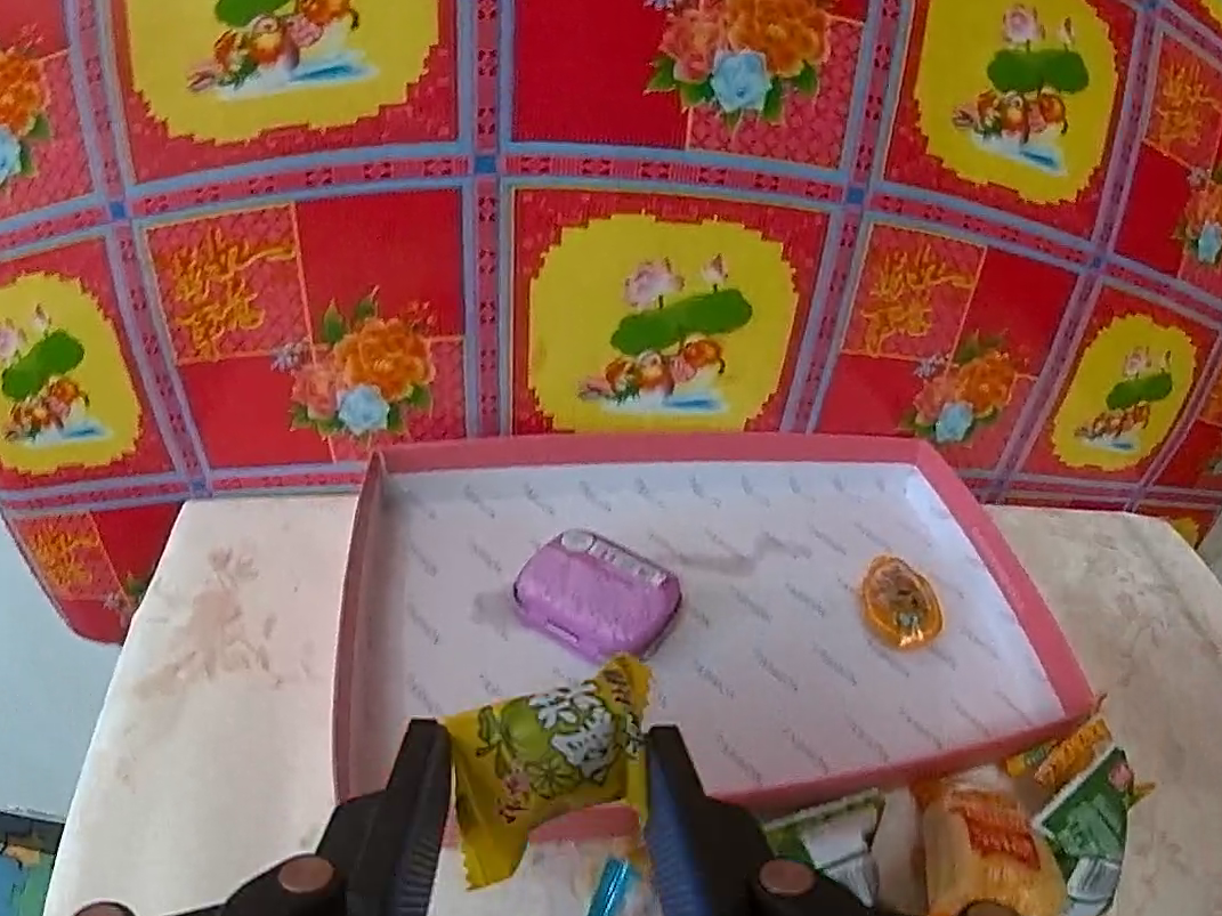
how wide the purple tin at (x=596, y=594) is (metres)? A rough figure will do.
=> Approx. 0.06 m
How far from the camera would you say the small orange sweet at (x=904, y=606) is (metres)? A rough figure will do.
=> Approx. 0.26 m
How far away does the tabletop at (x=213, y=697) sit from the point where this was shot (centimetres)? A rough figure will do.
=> Approx. 24 cm
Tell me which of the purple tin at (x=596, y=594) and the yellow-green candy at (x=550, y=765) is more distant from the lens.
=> The purple tin
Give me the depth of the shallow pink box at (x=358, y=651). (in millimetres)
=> Approx. 242 mm
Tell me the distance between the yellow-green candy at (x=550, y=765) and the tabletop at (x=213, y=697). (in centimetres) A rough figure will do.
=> Approx. 18 cm
